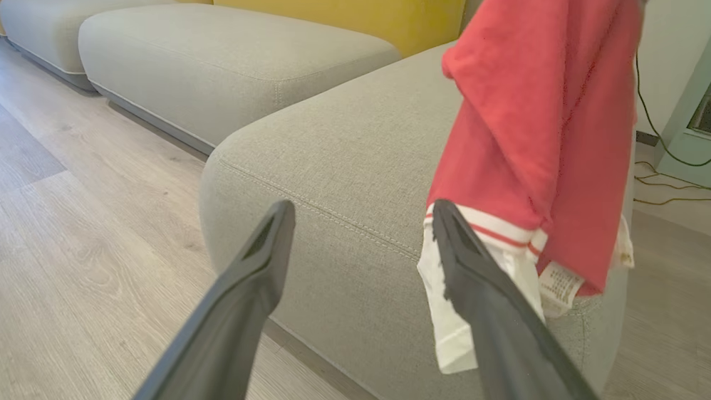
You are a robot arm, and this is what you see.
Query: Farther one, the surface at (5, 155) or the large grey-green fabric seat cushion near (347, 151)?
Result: The surface at (5, 155)
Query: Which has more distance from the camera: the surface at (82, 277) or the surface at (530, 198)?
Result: The surface at (82, 277)
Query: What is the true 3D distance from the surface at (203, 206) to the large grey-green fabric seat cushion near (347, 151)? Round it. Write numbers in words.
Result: Twenty-five centimetres
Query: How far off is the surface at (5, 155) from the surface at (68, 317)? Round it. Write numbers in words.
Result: Eighty-three centimetres
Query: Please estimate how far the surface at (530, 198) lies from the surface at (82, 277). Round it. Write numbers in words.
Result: Eighty-eight centimetres
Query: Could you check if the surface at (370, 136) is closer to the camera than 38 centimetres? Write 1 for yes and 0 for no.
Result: 0
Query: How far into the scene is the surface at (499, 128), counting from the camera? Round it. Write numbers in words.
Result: Seventeen centimetres
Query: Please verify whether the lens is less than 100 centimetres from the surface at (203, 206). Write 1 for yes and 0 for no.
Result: 1
